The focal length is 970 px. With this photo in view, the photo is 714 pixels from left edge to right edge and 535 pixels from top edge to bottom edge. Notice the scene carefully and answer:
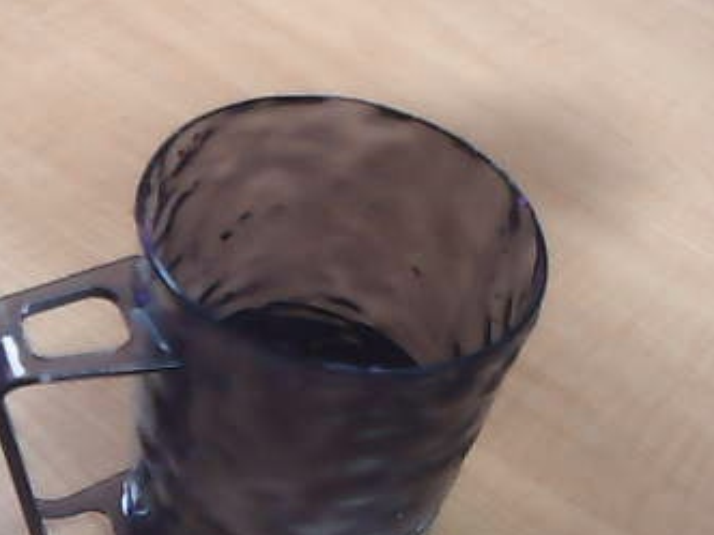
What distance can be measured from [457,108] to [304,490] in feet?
0.80

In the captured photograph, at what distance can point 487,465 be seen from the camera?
10.39 inches

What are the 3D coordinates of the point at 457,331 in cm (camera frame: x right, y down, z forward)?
(2.3, 1.5, 22.0)

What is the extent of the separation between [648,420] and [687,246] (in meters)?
0.09

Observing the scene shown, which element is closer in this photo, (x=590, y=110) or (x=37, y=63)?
(x=37, y=63)

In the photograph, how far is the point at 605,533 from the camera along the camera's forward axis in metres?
0.26

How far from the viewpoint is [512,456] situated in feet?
0.88

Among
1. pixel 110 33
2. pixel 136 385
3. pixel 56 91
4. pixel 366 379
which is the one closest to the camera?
pixel 366 379

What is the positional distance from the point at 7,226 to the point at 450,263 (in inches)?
5.87

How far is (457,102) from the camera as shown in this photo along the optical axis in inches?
15.48

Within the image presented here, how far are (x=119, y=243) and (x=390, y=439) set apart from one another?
157 millimetres

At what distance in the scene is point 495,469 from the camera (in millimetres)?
263

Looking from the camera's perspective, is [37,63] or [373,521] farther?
[37,63]

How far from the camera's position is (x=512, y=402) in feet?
0.93

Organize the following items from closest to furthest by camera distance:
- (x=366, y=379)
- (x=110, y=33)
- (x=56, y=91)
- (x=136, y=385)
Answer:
1. (x=366, y=379)
2. (x=136, y=385)
3. (x=56, y=91)
4. (x=110, y=33)

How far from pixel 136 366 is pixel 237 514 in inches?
1.59

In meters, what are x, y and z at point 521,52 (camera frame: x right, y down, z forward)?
(0.072, -0.094, 0.432)

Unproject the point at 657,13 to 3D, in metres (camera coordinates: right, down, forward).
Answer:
(0.147, -0.124, 0.485)

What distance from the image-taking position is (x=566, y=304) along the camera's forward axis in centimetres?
31.8

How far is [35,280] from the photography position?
0.28 m

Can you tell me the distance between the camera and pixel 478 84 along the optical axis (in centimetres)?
40.5

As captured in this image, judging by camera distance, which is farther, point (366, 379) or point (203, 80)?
point (203, 80)

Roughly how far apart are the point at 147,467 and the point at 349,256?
0.219ft
